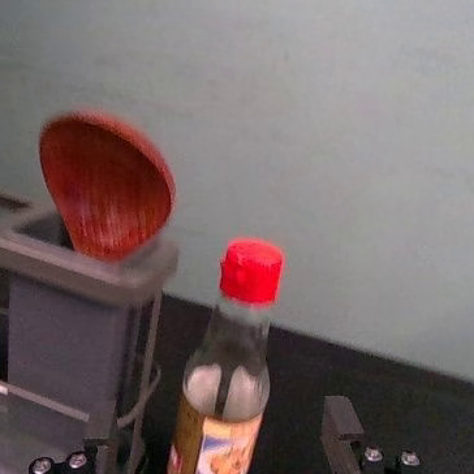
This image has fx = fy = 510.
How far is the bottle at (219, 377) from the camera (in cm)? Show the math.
Actual size ≈ 4.6 cm
Endpoints: (184, 371), (270, 386)
Size in pixels = √((270 - 184)² + (386 - 371)²) = 87 px
Distance from the camera = focal length × actual size / size in pixels = 510 × 4.6 / 87 = 27.0 cm
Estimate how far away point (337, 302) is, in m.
0.816
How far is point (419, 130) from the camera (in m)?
0.700
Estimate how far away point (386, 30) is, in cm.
67.0
